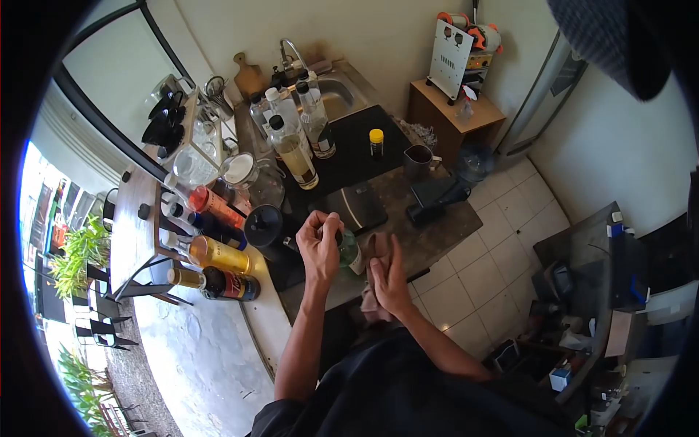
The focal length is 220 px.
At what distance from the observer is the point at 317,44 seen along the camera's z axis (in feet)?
2.585

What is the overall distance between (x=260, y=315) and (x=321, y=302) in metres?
0.319

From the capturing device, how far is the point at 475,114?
40.55 inches

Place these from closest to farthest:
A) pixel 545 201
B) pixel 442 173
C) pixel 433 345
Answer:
pixel 433 345
pixel 442 173
pixel 545 201

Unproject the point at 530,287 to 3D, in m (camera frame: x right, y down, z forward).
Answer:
(1.181, 0.469, 1.201)

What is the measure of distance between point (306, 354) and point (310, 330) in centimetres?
4.5

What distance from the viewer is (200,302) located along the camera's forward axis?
1365 millimetres

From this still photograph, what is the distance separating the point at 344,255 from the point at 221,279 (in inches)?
11.14

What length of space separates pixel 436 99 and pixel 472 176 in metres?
0.577

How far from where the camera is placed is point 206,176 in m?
0.509

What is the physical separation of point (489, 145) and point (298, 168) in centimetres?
113.2

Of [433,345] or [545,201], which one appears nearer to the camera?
[433,345]

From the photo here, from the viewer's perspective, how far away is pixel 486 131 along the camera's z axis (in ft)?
3.548

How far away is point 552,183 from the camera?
1337 millimetres

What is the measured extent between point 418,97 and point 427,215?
1.019 meters

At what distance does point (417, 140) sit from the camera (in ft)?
2.302

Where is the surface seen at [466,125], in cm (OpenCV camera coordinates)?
(55.2, -51.5, 103.1)

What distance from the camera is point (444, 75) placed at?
0.979 m

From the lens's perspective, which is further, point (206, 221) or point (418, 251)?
point (418, 251)

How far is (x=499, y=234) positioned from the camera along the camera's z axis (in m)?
1.362

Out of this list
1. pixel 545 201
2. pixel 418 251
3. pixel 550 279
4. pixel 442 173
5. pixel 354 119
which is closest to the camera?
pixel 418 251

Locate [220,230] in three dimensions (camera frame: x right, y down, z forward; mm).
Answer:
(-363, 24, 486)
